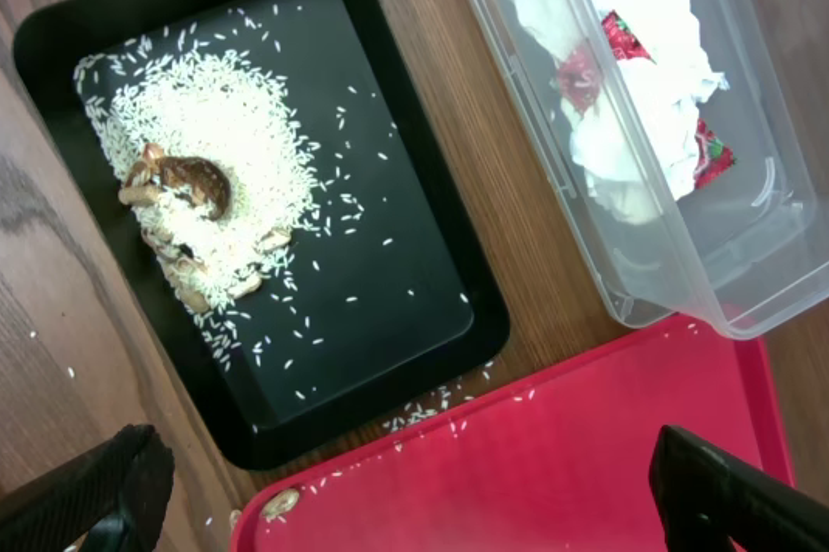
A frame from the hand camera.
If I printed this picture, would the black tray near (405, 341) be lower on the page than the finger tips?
No.
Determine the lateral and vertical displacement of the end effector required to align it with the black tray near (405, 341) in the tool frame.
The gripper should go 0.004 m to the left and 0.118 m down.
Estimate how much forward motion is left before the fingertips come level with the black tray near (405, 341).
About 0.214 m, forward only.
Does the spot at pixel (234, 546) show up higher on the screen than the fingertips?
No.
